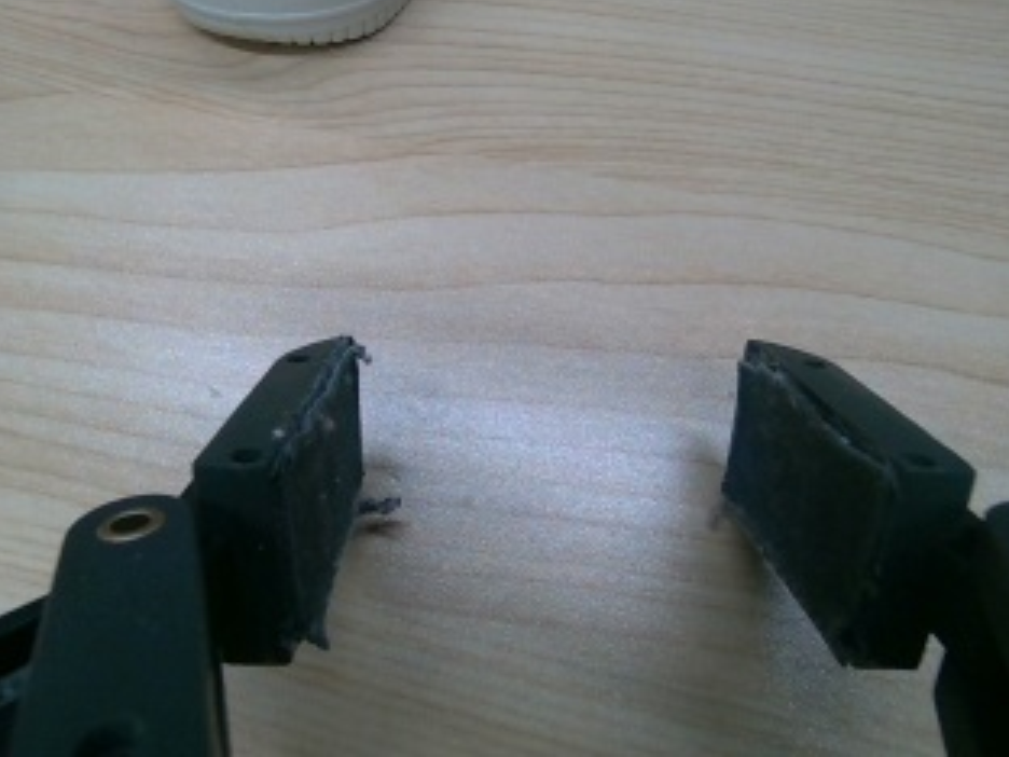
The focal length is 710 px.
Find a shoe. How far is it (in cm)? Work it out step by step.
Location: (321, 14)
Edge pixels: (182, 12), (396, 12)
Size in pixels = 396 - 182 = 214 px
True size ≈ 4.6 cm
Depth = focal length × true size / size in pixels = 710 × 4.6 / 214 = 15.3 cm
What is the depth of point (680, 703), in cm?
9.2
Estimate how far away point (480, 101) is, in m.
0.15
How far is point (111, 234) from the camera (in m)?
0.13
